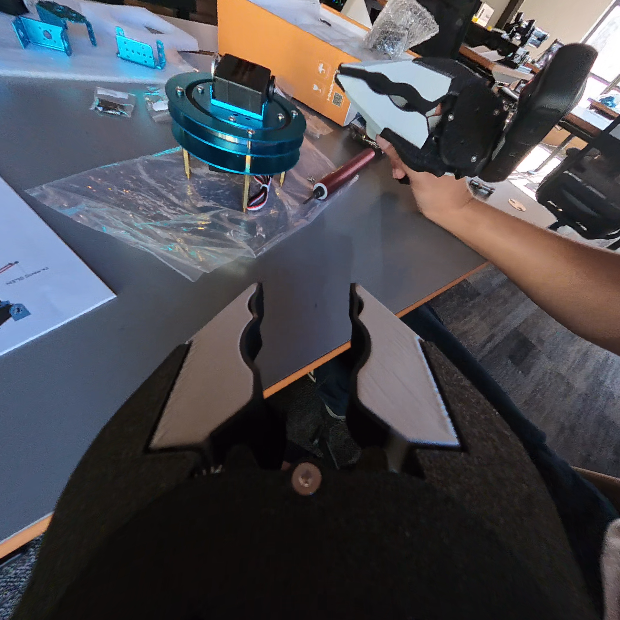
the point at x=377, y=223 distance from lens (cm): 32.3
nearer item, the point at x=202, y=78 vs the point at x=242, y=295: point at x=242, y=295
depth reading for the point at x=462, y=327 (cm): 137.2
the point at x=277, y=101 depth estimate (cm): 25.8
